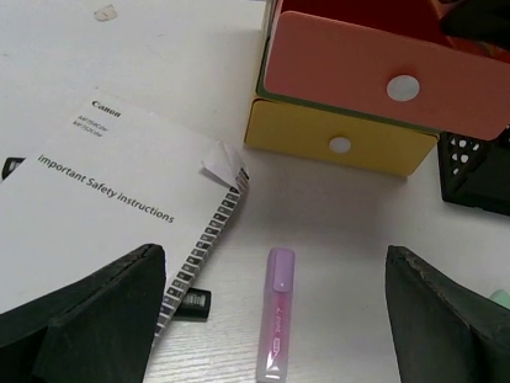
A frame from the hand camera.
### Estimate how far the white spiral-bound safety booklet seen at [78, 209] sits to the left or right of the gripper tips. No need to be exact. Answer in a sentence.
To line the gripper up with the white spiral-bound safety booklet seen at [78, 209], it needs to move 173 mm to the left.

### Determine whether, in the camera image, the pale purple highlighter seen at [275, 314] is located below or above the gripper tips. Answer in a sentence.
In the camera image, the pale purple highlighter seen at [275, 314] is below the gripper tips.

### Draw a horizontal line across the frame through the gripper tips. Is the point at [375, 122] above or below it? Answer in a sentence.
In the frame, the point at [375, 122] is above the gripper tips.

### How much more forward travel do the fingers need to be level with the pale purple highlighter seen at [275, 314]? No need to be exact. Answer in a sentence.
Ignoring sideways offset, the pale purple highlighter seen at [275, 314] is ahead of the fingertips along the gripper's pointing direction by 100 mm.

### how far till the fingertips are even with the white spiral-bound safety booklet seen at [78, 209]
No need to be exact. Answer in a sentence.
Counting only the direction the gripper points, the white spiral-bound safety booklet seen at [78, 209] is ahead of the jaw tips by 166 mm.

